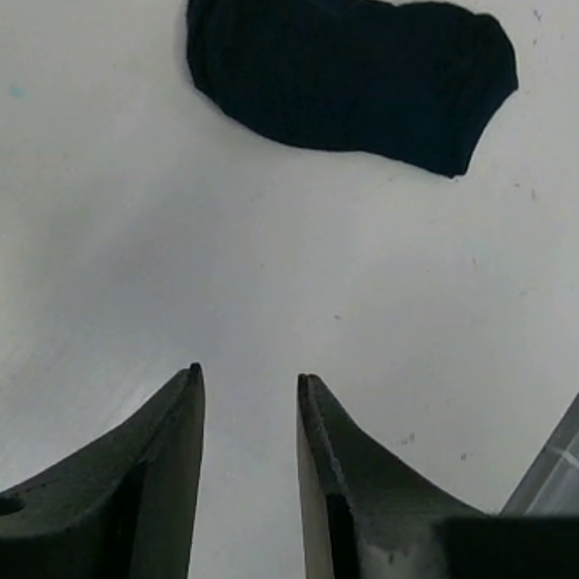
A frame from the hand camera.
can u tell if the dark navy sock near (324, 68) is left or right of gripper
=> right
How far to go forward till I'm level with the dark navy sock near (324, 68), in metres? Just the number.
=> 0.225
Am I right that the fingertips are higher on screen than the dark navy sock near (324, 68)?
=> no
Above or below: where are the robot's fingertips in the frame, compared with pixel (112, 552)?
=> above
